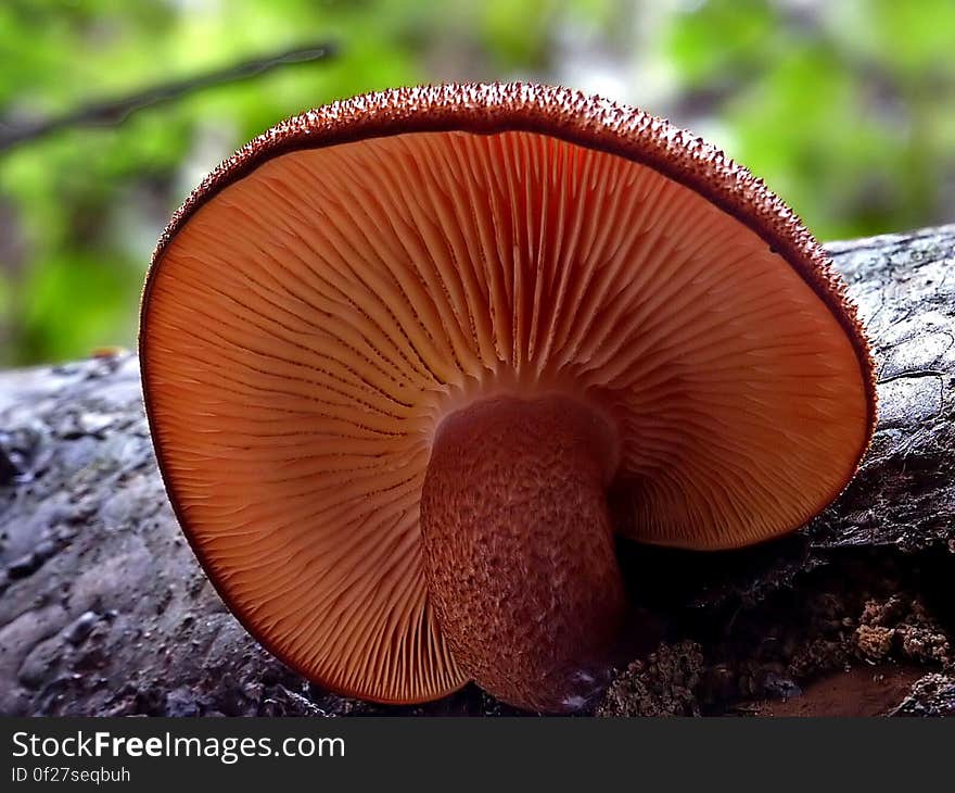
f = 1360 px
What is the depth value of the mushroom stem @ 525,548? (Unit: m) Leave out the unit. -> 0.13
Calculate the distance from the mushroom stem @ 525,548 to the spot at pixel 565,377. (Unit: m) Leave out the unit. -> 0.02
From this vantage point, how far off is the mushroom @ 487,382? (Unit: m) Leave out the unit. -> 0.14
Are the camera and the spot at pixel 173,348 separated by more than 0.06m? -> Yes
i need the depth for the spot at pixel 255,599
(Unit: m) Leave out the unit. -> 0.14
